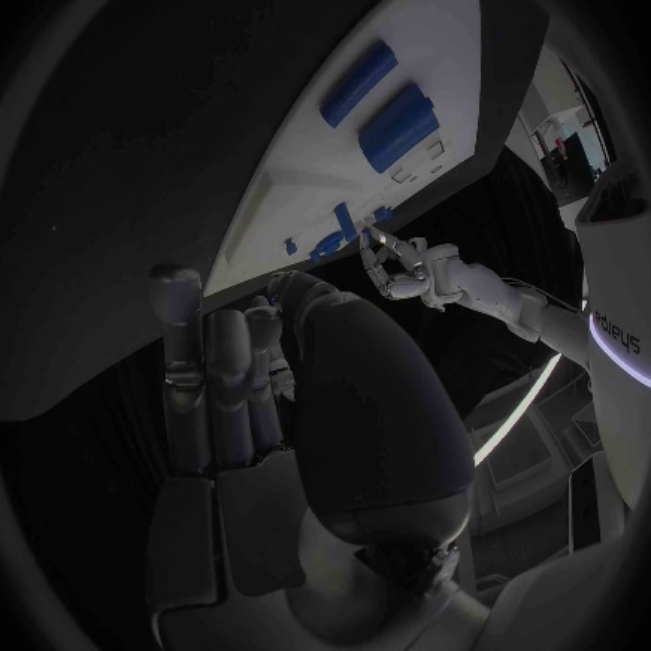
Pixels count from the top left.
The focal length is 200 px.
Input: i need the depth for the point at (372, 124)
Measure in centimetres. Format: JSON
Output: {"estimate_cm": 11.7}
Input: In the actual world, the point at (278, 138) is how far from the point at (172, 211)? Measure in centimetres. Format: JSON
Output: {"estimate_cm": 8.1}
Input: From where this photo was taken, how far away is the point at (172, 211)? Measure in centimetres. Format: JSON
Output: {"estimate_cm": 10.4}
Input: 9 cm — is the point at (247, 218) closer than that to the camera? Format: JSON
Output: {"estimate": false}
